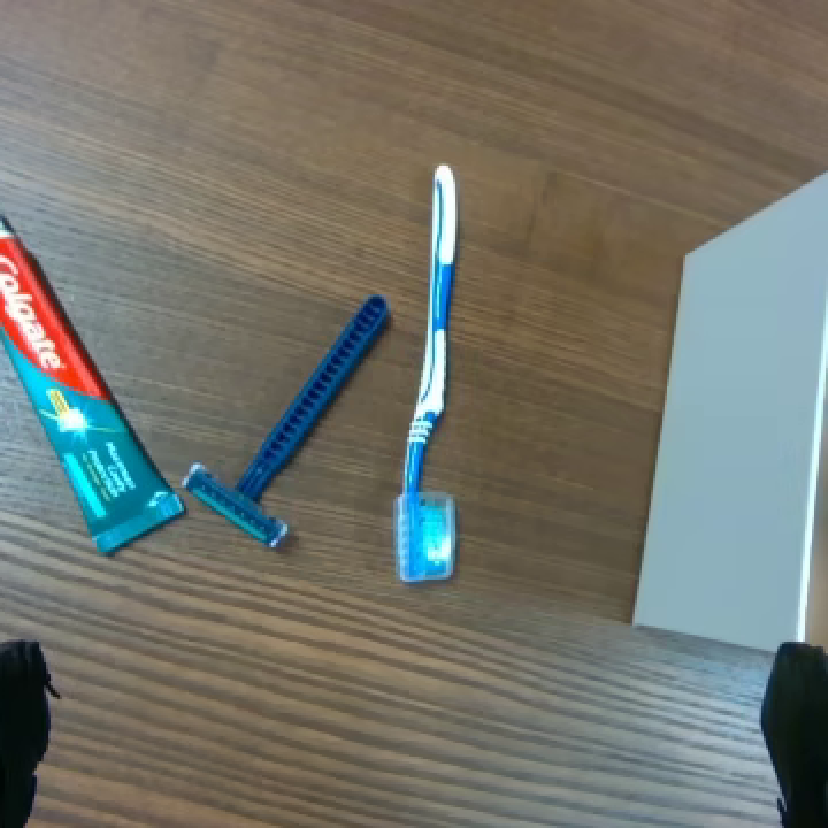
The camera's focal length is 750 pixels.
From the camera's view, which way should the gripper move to get away from the toothpaste tube: left or right?
right
If a spotlight crossed the photo starting at the left edge, would it light the toothpaste tube before or after lighting the centre?
before
